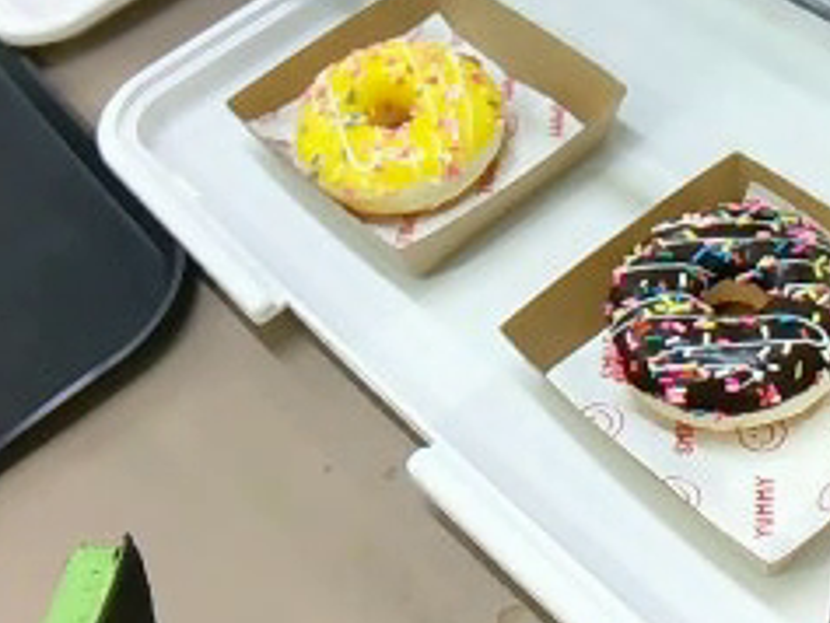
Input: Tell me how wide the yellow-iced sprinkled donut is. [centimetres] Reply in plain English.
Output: It's about 9.1 cm across.
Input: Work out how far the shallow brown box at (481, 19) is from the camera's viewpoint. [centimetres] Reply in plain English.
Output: About 61.4 cm from the camera.
